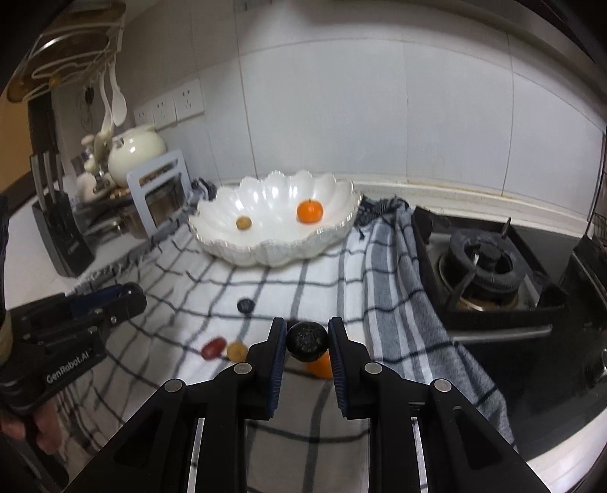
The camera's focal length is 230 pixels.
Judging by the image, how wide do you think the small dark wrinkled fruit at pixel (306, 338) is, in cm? About 2.1 cm.
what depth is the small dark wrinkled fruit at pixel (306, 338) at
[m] About 0.108 m.
